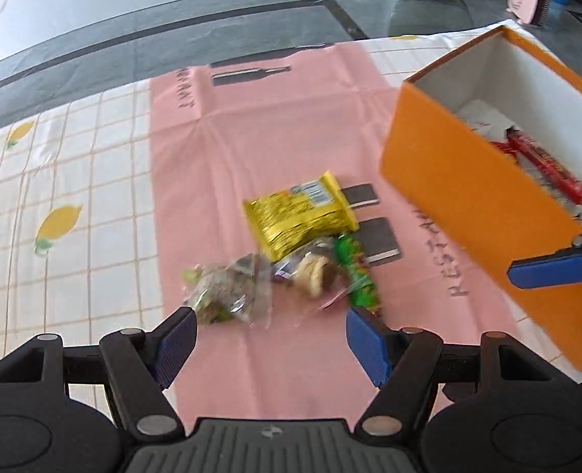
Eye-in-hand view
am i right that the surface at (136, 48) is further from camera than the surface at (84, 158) Yes
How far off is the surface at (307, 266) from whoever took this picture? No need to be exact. ~290 mm
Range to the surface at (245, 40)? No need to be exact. ~1162 mm
